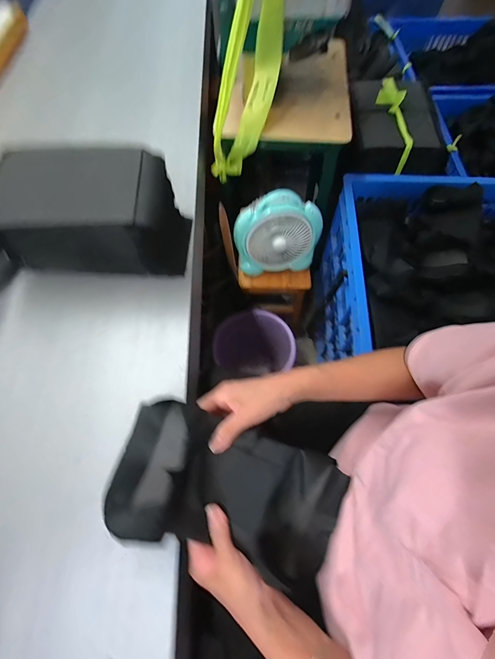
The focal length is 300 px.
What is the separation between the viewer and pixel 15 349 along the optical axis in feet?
1.676

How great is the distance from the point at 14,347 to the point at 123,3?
1286mm

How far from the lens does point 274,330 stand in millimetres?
1055

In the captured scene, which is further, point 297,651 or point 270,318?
point 270,318

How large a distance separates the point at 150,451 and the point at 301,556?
233 millimetres

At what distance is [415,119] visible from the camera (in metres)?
0.907

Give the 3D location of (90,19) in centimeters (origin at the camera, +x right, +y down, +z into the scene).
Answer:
(-52.1, -103.3, 99.2)

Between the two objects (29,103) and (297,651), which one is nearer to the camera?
(297,651)

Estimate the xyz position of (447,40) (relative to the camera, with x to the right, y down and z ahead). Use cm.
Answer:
(98.0, -141.4, 145.8)

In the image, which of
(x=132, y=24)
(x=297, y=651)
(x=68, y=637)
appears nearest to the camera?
(x=297, y=651)

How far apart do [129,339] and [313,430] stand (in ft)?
1.176

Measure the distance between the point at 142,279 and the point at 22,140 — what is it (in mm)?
566

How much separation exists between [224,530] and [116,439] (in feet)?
0.711

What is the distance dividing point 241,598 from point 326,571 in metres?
0.113

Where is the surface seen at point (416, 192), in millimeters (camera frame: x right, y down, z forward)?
(496, -403, 874)

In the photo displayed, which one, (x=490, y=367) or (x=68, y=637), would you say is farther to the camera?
(x=68, y=637)

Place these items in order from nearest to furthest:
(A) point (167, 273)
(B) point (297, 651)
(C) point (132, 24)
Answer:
(B) point (297, 651), (A) point (167, 273), (C) point (132, 24)

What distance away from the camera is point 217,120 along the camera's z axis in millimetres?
678

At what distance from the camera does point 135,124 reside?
2.605 ft

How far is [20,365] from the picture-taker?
0.500 meters

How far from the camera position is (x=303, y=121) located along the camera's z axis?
0.736 metres

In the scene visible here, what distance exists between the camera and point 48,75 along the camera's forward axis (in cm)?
83.5

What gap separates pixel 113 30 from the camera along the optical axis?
3.108 ft
